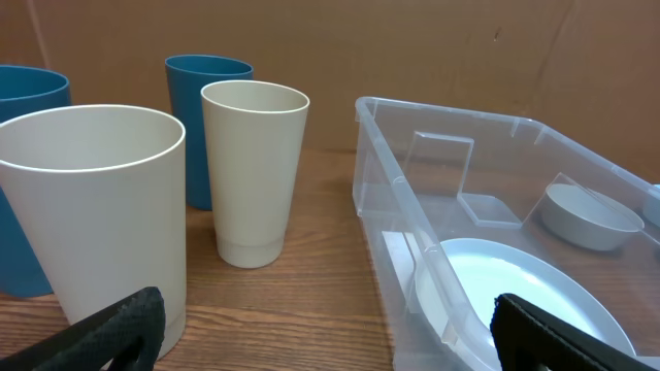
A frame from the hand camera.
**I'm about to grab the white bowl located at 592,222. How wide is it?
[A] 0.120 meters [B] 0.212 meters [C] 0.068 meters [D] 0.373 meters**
C

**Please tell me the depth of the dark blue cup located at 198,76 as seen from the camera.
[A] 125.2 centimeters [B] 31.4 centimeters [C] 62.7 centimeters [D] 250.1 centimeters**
B

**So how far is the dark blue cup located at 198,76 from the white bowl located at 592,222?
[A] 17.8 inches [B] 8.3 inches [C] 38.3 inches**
A

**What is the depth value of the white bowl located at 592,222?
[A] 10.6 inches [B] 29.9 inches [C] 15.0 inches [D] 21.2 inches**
C

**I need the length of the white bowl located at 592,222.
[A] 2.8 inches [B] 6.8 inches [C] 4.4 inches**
C

